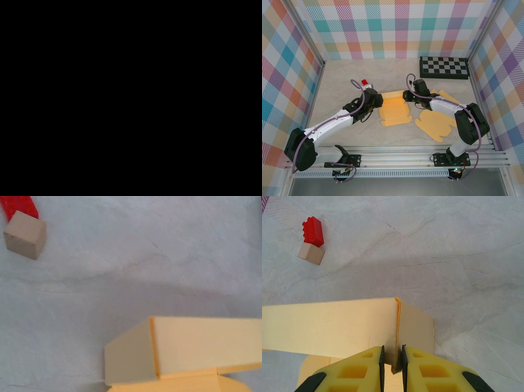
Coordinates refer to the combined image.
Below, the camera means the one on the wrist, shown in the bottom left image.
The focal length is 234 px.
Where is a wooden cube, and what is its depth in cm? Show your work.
Location: (25, 234)
Opposite edges: (17, 252), (33, 217)
Apparent size = √((33 − 17)² + (252 − 217)²) = 38 px
True size ≈ 4.0 cm
Depth = focal length × true size ÷ apparent size = 234 × 4.0 ÷ 38 = 24.6 cm
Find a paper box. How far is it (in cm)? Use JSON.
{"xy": [214, 337], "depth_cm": 18.0}
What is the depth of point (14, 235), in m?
0.221
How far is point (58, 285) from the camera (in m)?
0.254
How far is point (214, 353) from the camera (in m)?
0.175
